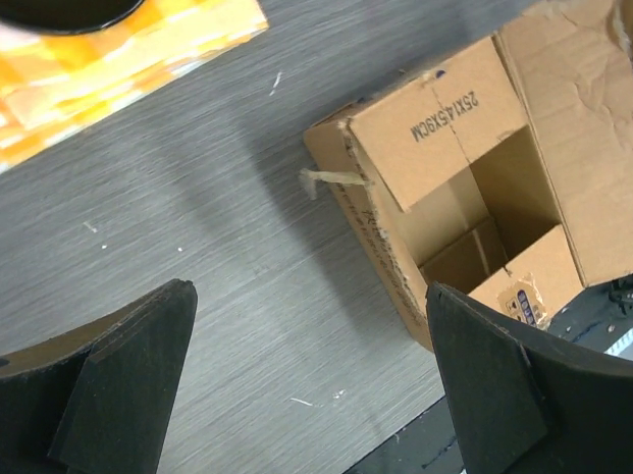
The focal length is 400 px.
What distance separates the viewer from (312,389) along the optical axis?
388 millimetres

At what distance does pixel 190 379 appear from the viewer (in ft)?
1.132

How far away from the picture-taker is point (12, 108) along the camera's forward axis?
25.4 centimetres

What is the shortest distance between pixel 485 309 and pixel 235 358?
288mm

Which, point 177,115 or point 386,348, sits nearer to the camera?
point 177,115

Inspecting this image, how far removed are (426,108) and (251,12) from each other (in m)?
0.155

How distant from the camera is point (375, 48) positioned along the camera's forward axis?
1.200 ft

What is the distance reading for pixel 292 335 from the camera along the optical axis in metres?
0.373

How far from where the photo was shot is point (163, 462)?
1.133 ft

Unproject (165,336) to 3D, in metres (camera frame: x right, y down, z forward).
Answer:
(-0.045, 0.030, 0.118)

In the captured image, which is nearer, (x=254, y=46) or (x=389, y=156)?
(x=389, y=156)

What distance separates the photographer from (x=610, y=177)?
1.065 feet

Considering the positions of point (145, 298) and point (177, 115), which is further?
point (177, 115)

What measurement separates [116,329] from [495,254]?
429mm

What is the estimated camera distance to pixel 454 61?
0.289 meters

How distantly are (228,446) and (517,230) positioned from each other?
0.353 m

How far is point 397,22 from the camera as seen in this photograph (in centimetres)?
36.9

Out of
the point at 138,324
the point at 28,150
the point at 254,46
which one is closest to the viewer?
the point at 138,324

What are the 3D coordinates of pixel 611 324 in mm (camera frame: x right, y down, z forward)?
(399, 119, 533)

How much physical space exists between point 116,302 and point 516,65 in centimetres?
36.2

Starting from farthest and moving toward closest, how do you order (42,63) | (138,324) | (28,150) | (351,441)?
1. (351,441)
2. (28,150)
3. (42,63)
4. (138,324)

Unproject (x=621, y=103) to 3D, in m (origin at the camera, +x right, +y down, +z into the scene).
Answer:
(0.231, -0.101, 0.299)
